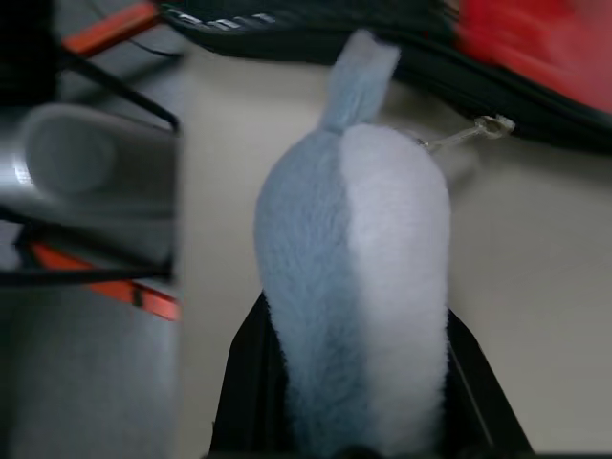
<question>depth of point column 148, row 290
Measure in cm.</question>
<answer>79.4 cm.</answer>
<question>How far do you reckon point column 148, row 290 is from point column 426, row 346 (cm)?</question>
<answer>81.4 cm.</answer>
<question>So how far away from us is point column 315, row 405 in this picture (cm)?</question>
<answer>6.2 cm.</answer>
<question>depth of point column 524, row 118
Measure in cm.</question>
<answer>12.0 cm.</answer>
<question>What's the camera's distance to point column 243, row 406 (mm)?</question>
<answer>60 mm.</answer>
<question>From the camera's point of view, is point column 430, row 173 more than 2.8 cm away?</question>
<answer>Yes.</answer>
